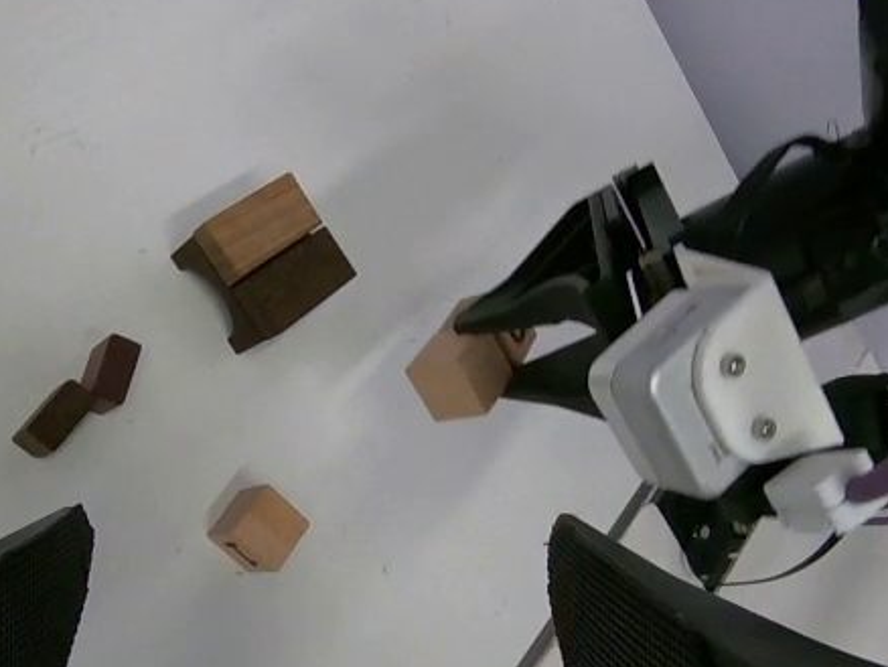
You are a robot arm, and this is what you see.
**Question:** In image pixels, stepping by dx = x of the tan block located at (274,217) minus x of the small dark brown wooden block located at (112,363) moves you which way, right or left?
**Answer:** Right

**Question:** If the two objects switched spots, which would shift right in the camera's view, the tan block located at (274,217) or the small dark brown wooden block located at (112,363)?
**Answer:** The small dark brown wooden block

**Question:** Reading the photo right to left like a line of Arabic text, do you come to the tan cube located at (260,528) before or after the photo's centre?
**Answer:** After

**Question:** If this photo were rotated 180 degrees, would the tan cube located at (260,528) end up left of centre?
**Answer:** No

